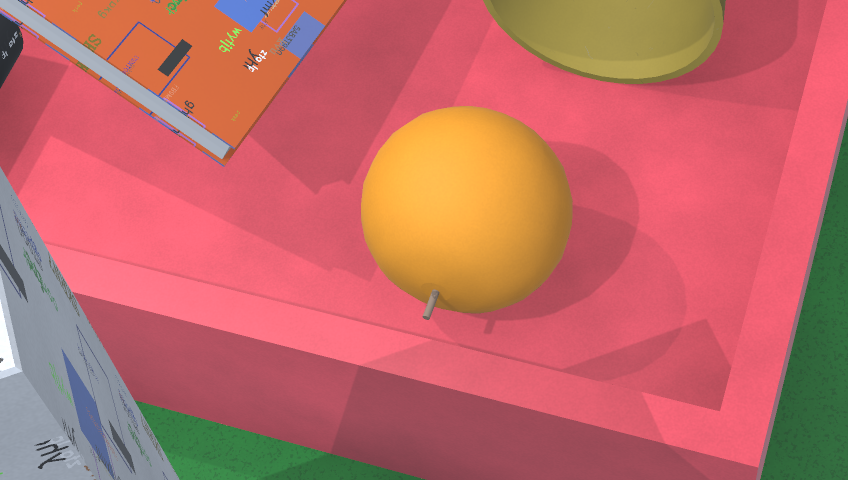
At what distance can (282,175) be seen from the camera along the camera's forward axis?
0.590m

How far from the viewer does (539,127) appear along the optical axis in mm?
590

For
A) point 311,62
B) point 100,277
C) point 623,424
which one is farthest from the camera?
point 311,62

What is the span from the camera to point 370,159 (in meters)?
0.590

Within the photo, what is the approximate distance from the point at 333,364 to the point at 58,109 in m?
0.209

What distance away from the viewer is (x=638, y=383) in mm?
529

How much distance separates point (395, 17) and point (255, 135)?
0.248ft

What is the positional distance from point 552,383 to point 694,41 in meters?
0.178

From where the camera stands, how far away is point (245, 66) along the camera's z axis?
0.535m

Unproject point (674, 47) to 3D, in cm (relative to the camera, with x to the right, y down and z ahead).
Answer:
(9.3, -7.1, 58.5)

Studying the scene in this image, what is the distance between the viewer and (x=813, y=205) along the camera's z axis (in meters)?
0.475

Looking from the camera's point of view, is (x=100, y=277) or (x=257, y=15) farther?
(x=257, y=15)

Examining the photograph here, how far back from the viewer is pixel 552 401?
44.9 cm

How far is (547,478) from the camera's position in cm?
48.8

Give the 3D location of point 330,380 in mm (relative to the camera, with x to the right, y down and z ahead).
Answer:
(-28, 43, 478)

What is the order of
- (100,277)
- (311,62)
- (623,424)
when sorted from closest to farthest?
(623,424) → (100,277) → (311,62)

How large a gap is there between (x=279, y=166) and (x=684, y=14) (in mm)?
162

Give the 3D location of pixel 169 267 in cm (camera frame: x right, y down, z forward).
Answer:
(-9.2, 1.0, 57.3)

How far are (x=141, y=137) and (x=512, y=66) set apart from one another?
0.145 m

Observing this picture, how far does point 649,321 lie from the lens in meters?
0.541

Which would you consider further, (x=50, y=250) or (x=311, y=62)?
(x=311, y=62)

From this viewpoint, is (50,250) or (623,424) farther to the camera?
(50,250)

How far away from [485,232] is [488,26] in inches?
5.75
